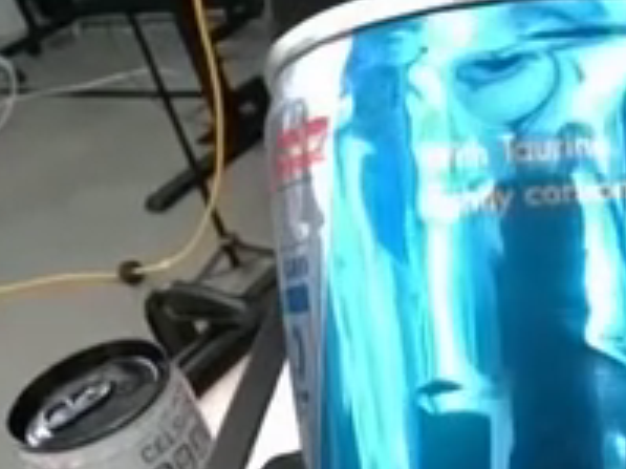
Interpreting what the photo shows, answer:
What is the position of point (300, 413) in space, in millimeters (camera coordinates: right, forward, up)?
(-1, 99, -17)

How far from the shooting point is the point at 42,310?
9.284 feet

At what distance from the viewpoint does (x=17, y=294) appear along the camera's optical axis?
297.7 centimetres

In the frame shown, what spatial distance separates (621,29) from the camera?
0.082 metres

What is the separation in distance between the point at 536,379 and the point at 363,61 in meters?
0.031

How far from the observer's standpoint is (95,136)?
3.912 meters

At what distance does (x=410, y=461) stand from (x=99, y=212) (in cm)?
327.1

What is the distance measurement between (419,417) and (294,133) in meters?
0.029

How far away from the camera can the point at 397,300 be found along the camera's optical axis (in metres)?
0.086

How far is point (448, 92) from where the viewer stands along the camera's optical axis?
0.276ft

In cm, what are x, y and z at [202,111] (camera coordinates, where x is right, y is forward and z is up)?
(-36.6, 365.4, 41.8)

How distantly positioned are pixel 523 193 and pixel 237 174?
10.240ft

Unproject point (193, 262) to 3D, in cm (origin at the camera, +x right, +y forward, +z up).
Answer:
(-30.9, 279.1, -8.1)

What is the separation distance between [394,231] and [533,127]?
0.014 m

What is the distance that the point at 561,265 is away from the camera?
0.264 feet

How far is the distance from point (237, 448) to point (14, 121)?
4.307 m

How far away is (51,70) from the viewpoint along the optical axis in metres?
4.824

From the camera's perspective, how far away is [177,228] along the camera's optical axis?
3018mm
